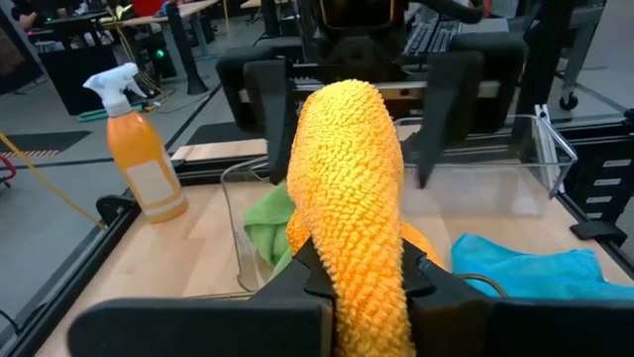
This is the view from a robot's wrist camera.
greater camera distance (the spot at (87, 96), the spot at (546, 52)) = The spot at (87, 96).
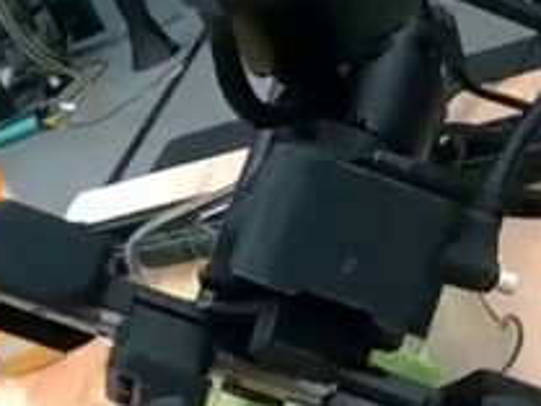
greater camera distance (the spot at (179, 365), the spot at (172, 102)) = The spot at (172, 102).
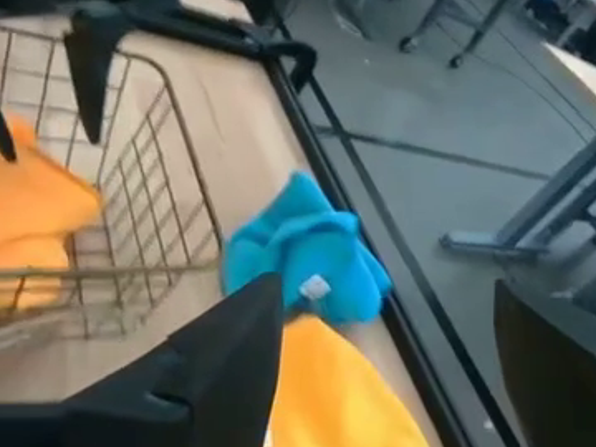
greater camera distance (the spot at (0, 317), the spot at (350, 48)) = The spot at (350, 48).
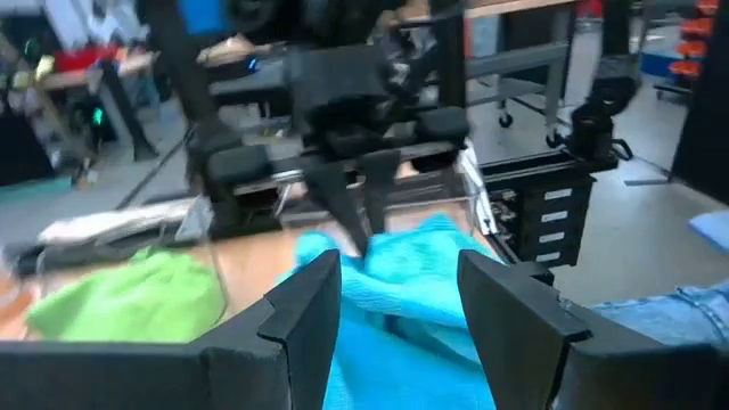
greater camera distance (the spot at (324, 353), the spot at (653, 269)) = The spot at (653, 269).
